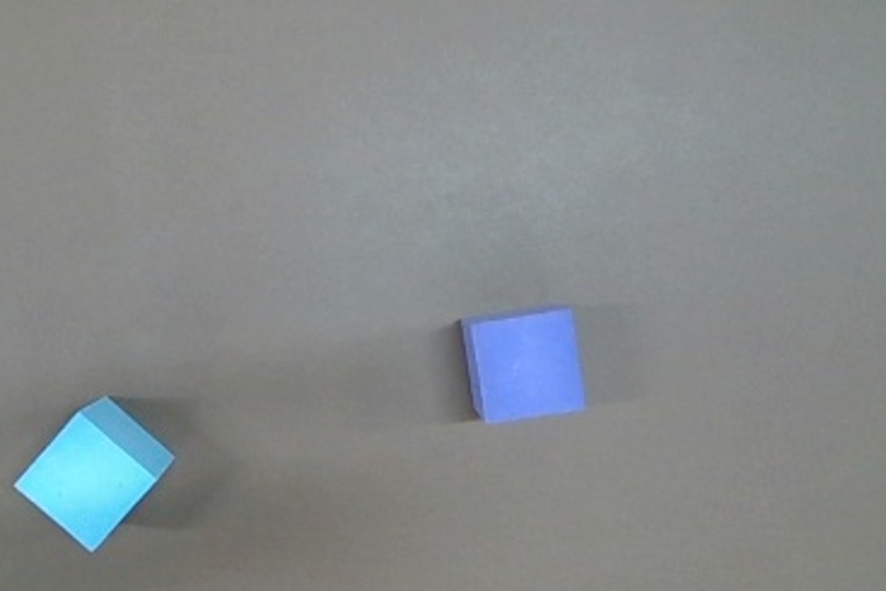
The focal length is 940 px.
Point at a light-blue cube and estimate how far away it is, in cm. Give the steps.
Location: (105, 464)
Edge pixels: (53, 518), (136, 426)
Apparent span = √((136 - 53)² + (518 - 426)²) = 124 px
Real span ≈ 7.1 cm
Distance = focal length × real span / apparent span = 940 × 7.1 / 124 = 53.8 cm
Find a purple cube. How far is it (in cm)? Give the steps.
Location: (522, 355)
Edge pixels: (468, 372), (578, 357)
Apparent span = √((578 - 468)² + (372 - 357)²) = 111 px
Real span ≈ 6.4 cm
Distance = focal length × real span / apparent span = 940 × 6.4 / 111 = 54.2 cm
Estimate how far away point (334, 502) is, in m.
0.61
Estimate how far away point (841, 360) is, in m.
0.60
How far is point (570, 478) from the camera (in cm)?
60.8
